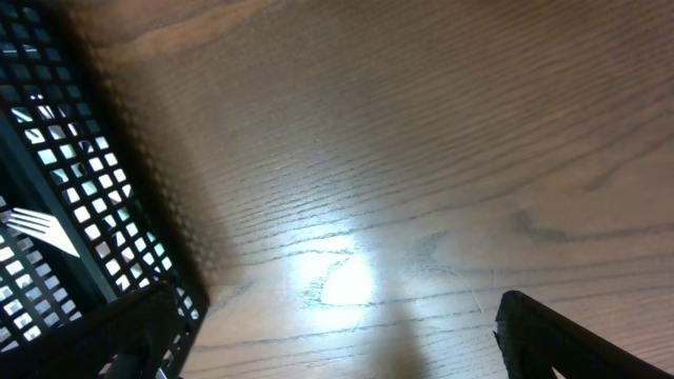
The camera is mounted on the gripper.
what's the real distance the spot at pixel (410,173) to the spot at pixel (103,226)
[A] 59.9 cm [B] 34.8 cm [C] 20.3 cm [D] 11.8 cm
C
Between the spot at pixel (64,244) and the spot at pixel (398,31), how far is it?
[A] 30.1 cm [B] 56.0 cm
A
what is distance between the spot at pixel (32,295) and the spot at pixel (528,281)
[A] 38.2 cm [B] 22.2 cm
A
